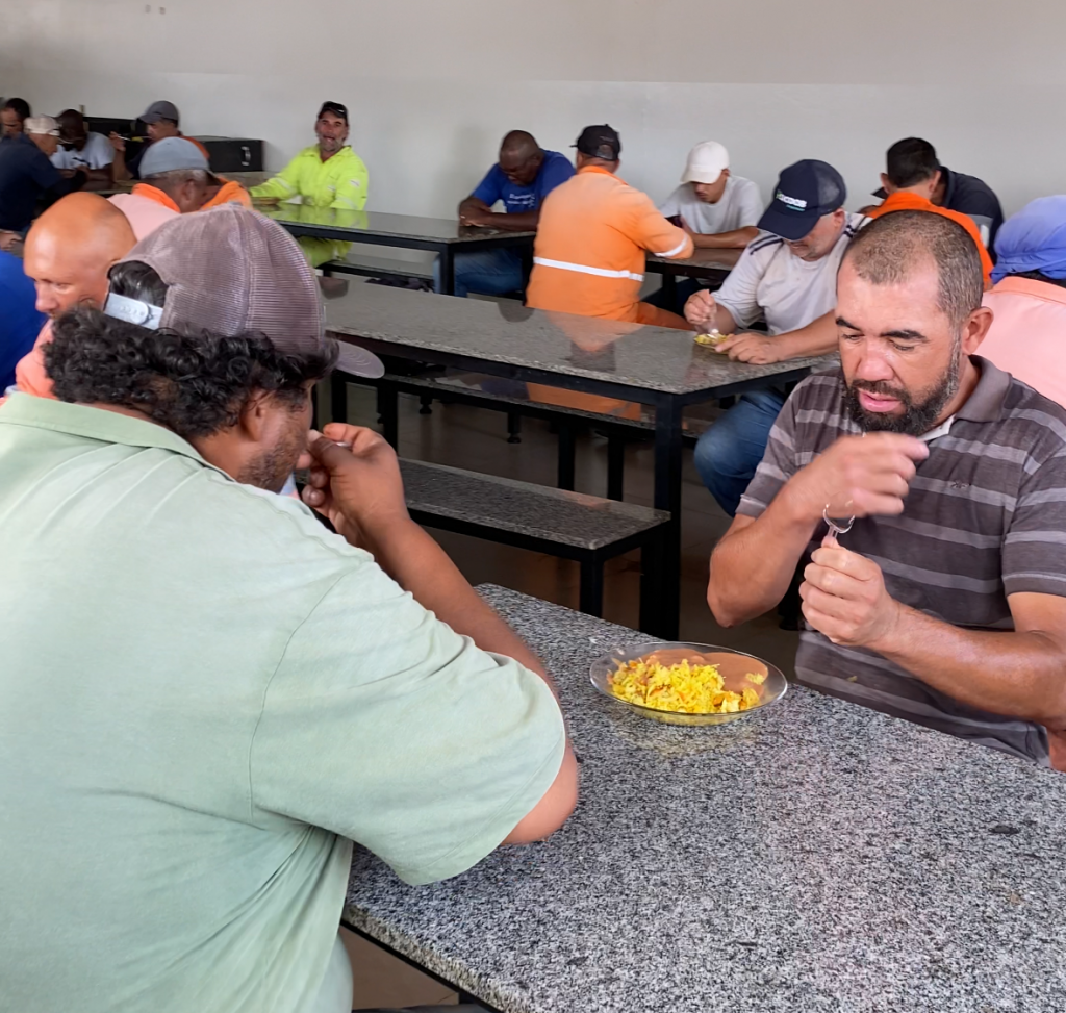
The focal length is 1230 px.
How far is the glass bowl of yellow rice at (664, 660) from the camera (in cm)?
146.8
